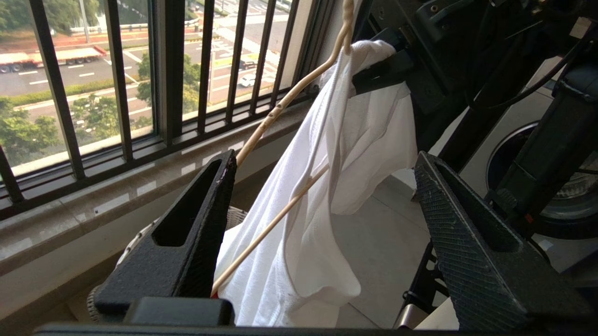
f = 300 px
[request] How far off is the surface at x=71, y=192 from whoever took this picture?
[reply] approx. 0.808 m
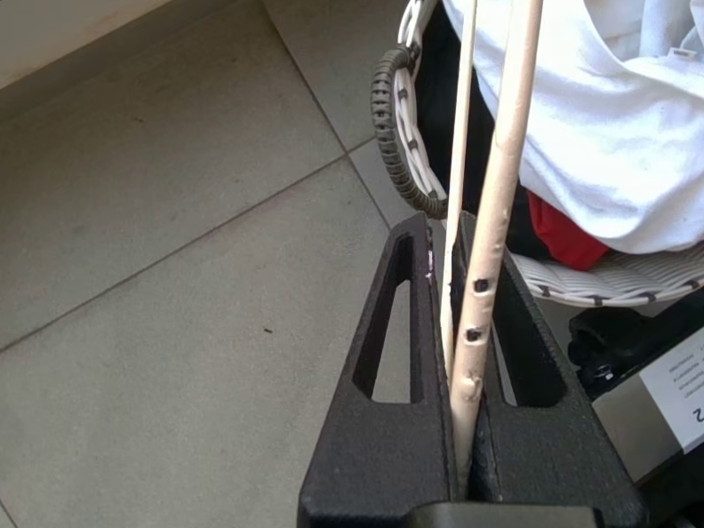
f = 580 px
[request] How far off is the white garment located at x=666, y=107 from whoever took this picture?
[reply] approx. 0.381 m
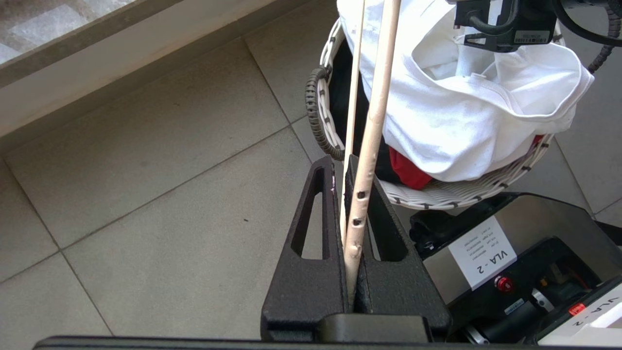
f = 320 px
[request] How far off is the surface at x=326, y=17 from whoever took this picture?
[reply] approx. 0.797 m
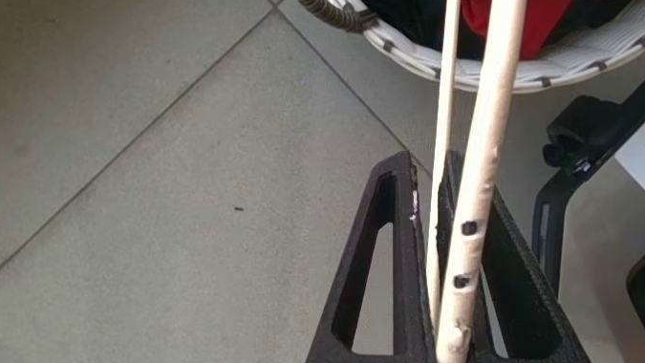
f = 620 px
[request] How far off is the basket located at x=620, y=42 from whoever took this picture?
[reply] approx. 0.475 m
